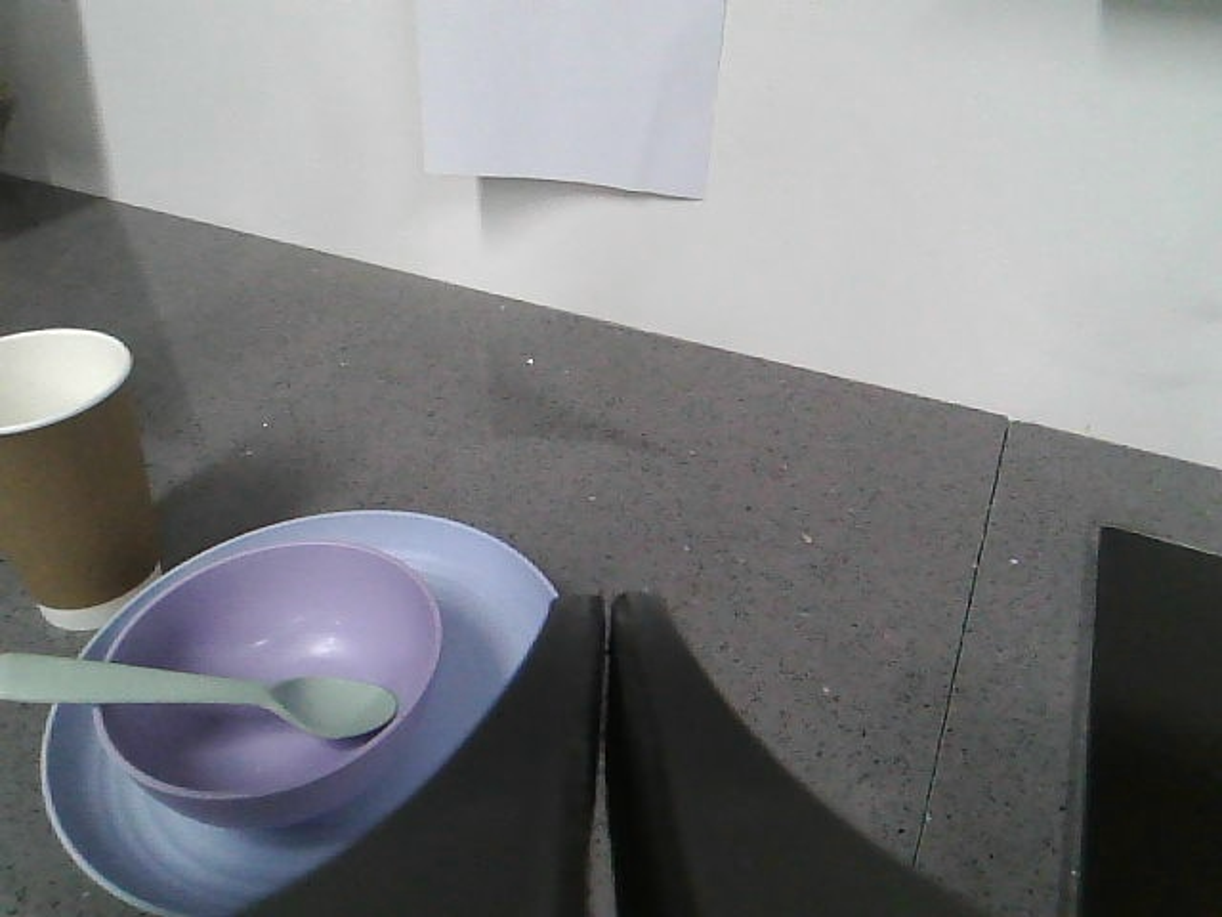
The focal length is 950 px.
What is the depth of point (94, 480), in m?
0.423
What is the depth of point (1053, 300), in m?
0.595
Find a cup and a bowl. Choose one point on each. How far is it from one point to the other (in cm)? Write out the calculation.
Cup: at (79, 524), depth ≈ 42.9 cm
Bowl: at (277, 612), depth ≈ 43.3 cm
Offset in the image plane ≈ 9.6 cm
Depth offset = 43.3 − 42.9 = 0.4 cm
Distance = √(offset in the image plane² + depth offset²) = √(9.6² + 0.4²) = 9.6 cm
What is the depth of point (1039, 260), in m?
0.586
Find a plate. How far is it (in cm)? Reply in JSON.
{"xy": [172, 864], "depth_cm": 35.4}
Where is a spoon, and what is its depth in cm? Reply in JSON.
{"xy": [333, 707], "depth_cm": 40.2}
